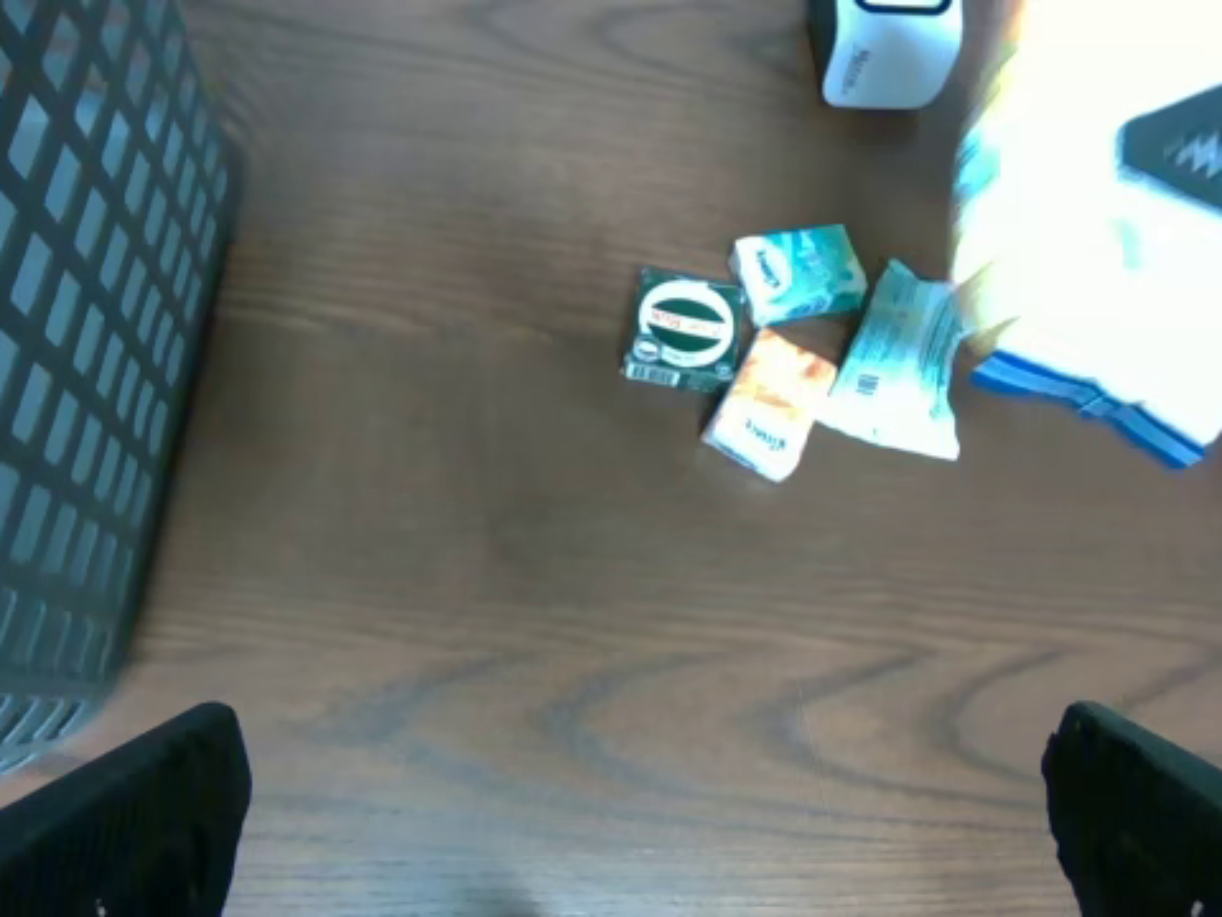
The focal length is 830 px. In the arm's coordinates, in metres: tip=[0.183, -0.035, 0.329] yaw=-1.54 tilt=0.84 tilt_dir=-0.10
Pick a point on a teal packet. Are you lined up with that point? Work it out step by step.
Teal packet: pixel (795, 266)
Where the gripper would land, going straight down: (535, 774)
Offset right in the image ≈ 0.137 m
Offset up in the image ≈ 0.286 m
Image right, in the arm's axes = (cos(yaw), sin(yaw)) = (cos(-1.54), sin(-1.54)) = (0.031, -1.000)
Image up, in the arm's axes = (-sin(yaw), cos(yaw)) = (1.000, 0.031)
Move = offset right · image right + offset up · image up = 0.137 · (0.031, -1.000) + 0.286 · (1.000, 0.031) = (0.290, -0.128) m
New position = tip + move = (0.183, -0.035) + (0.290, -0.128) = (0.473, -0.163) m
Distance to move = √(0.290² + (-0.128)²) = 0.317 m
Lined up (within 0.02 m)? 0.317 ≥ 0.02, so no
